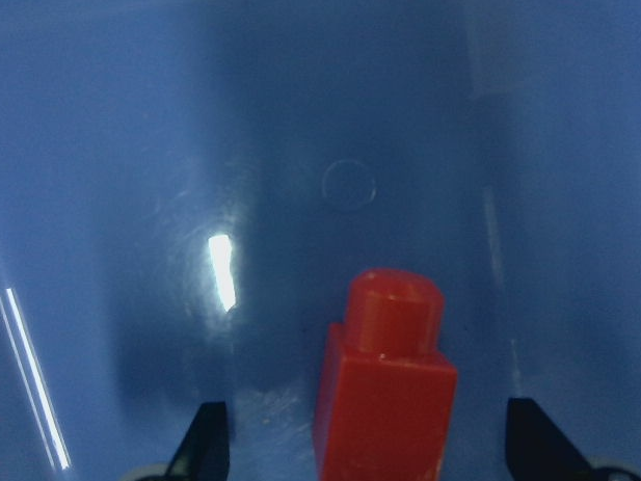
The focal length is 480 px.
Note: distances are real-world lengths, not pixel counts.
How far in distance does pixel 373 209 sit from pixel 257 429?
0.254 feet

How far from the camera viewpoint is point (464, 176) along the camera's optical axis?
14.5cm

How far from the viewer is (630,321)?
0.155 m

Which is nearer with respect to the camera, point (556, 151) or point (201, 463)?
point (201, 463)

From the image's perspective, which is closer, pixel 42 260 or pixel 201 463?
pixel 201 463

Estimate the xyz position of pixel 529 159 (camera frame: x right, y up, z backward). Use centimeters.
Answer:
(6.4, 2.5, -14.6)

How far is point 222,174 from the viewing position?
5.51 inches

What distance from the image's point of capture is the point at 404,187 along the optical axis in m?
0.145

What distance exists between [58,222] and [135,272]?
25 mm

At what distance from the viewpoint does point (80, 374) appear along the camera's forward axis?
143mm

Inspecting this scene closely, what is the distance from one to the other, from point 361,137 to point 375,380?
6.9cm

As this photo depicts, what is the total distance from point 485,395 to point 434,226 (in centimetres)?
5.8

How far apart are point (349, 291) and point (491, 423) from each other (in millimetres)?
55

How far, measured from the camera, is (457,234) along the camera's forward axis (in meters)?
0.148

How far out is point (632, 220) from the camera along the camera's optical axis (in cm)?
15.0

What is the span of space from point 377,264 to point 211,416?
64 millimetres

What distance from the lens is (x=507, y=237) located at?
14.9cm

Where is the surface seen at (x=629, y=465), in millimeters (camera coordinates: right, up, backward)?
(105, -77, -162)

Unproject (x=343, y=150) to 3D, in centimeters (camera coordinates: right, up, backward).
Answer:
(0.7, 2.7, -14.2)

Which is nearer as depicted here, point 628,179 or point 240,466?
point 240,466

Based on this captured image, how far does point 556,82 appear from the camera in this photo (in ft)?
0.472
